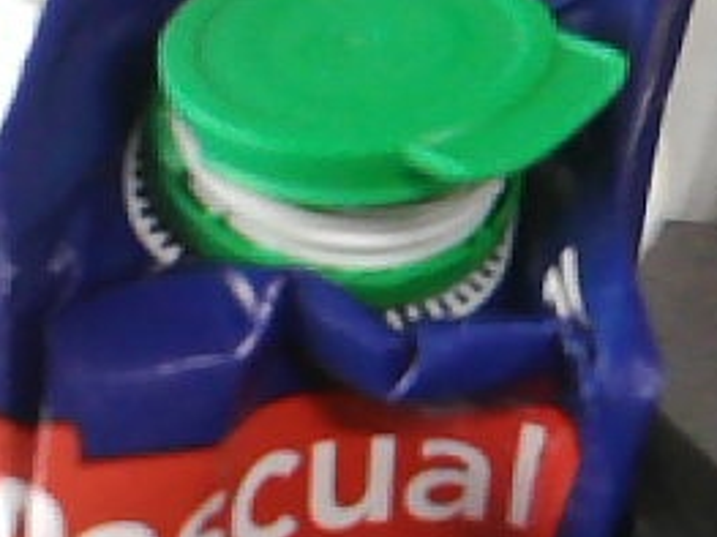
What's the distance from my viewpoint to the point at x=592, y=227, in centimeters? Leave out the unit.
8.8
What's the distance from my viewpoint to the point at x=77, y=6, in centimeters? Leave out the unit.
8.7
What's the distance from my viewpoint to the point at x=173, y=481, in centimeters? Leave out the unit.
8.1
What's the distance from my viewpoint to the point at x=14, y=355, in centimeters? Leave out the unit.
7.8
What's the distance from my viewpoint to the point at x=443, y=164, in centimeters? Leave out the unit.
7.6
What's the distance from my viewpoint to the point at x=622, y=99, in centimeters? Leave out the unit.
9.0
